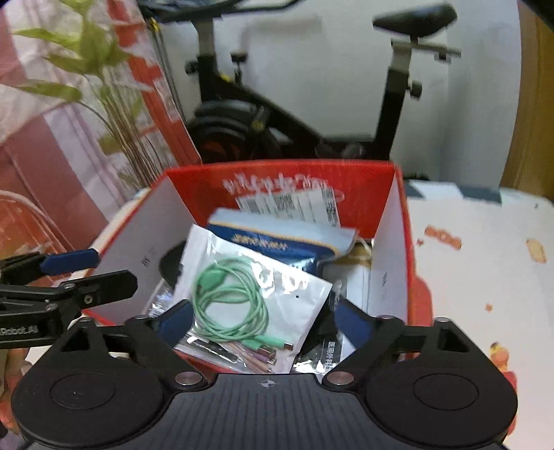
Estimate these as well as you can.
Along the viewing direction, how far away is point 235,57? Roughly 63.4 cm from the viewpoint.
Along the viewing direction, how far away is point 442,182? Roughly 88.3 cm from the viewpoint.
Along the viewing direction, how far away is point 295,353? Roughly 21.6 cm from the viewpoint.
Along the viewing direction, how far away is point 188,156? Roughly 76.5 cm from the viewpoint.
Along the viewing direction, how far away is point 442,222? Roughly 32.9 cm from the viewpoint.
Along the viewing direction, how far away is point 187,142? Roughly 75.4 cm from the viewpoint.
